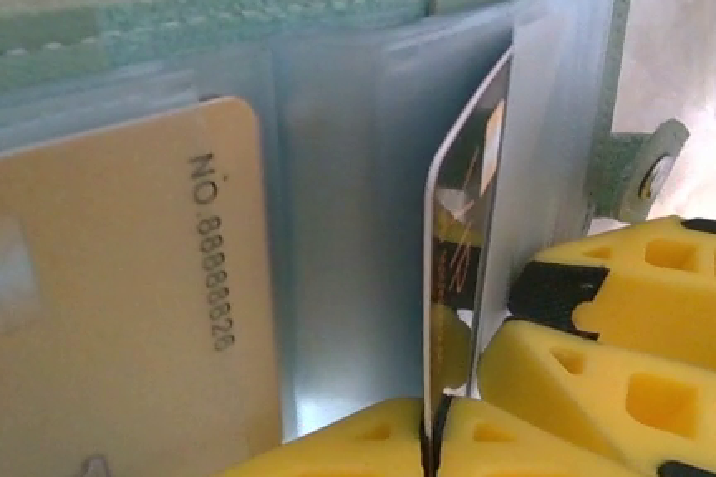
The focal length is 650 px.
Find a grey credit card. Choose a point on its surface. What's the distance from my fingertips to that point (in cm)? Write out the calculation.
Where the fingertips would meet: at (432, 432), depth ≈ 9.4 cm
Grey credit card: at (461, 179), depth ≈ 9.2 cm
Ahead = object depth - fingertip depth = 9.2 - 9.4 = -0.2 cm
Right of the fingertips ≈ 0.4 cm
Down from the fingertips ≈ -3.6 cm
Total distance = √(ahead² + right² + down²) = √((-0.2)² + 0.4² + (-3.6)²) = 3.6 cm
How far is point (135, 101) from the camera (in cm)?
6.2
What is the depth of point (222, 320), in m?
0.07
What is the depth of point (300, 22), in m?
0.08
